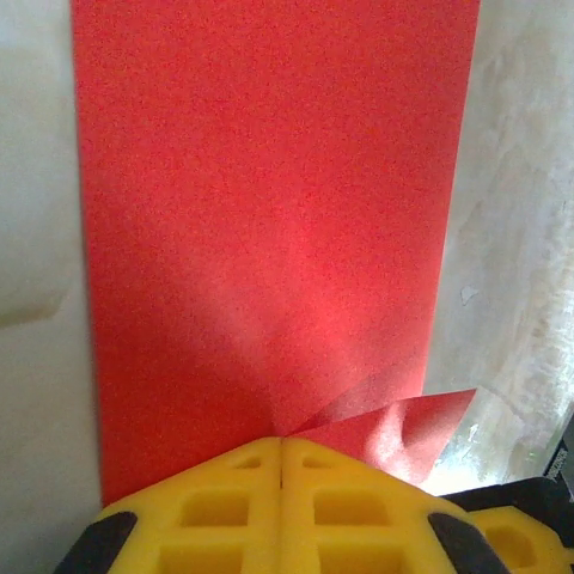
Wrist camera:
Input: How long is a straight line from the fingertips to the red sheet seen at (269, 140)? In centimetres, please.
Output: ~6 centimetres
